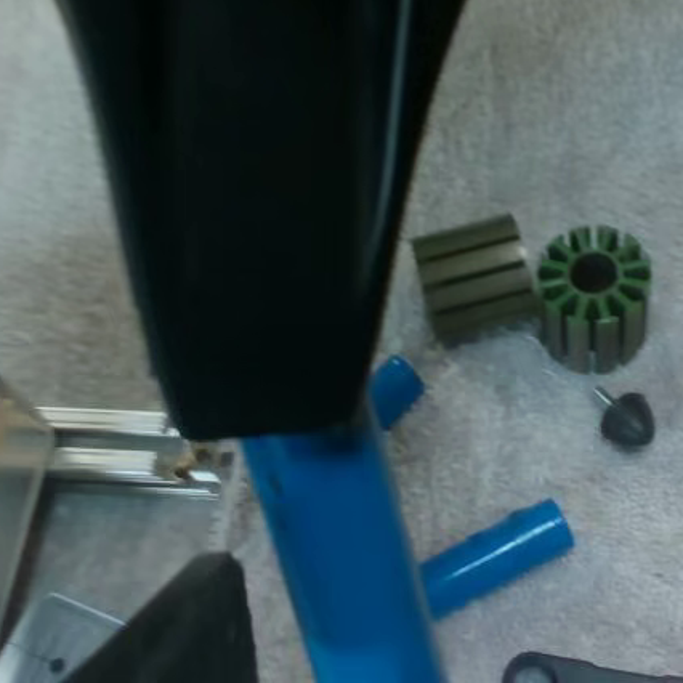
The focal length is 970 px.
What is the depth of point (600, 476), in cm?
34.5
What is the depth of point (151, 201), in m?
0.10
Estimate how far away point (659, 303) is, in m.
0.38
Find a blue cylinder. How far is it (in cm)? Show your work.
Pixel: (533, 537)
Edges: (481, 533), (507, 583)
Apparent span = √((507 - 481)² + (583 - 533)²) = 56 px
Physical span ≈ 1.8 cm
Depth = focal length × physical span / apparent span = 970 × 1.8 / 56 = 31.2 cm
